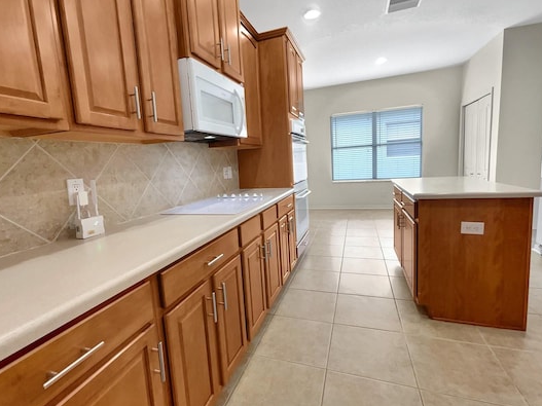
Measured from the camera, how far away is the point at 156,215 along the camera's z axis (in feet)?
5.37

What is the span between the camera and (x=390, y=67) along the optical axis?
15.7 ft

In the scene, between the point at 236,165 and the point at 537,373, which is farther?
the point at 236,165

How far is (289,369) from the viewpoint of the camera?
5.25 feet

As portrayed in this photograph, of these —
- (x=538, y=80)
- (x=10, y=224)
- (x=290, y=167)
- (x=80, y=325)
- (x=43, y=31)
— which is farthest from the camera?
(x=538, y=80)

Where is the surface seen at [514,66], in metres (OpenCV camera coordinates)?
(3.14, -1.78, 3.68)

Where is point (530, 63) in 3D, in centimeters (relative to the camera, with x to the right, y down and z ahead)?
(331, -180, 365)

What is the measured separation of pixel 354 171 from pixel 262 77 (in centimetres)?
384

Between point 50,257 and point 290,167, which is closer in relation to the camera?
point 50,257

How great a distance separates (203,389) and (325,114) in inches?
219

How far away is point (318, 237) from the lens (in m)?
4.05

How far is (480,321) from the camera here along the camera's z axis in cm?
193

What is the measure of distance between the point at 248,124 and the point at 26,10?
1.67 meters

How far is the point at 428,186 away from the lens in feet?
7.24

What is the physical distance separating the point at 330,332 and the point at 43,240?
174cm

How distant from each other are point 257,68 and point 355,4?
3.96 feet

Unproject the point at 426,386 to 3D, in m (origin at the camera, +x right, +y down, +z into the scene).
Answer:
(0.78, 0.93, 1.46)

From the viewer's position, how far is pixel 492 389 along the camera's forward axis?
144 cm

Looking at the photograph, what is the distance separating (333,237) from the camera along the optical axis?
4003mm

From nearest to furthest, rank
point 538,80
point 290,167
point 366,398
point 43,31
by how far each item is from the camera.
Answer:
1. point 43,31
2. point 366,398
3. point 290,167
4. point 538,80

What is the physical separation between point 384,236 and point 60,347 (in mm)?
3901

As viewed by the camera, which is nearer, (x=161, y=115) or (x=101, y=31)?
(x=101, y=31)

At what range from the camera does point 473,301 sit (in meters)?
1.92
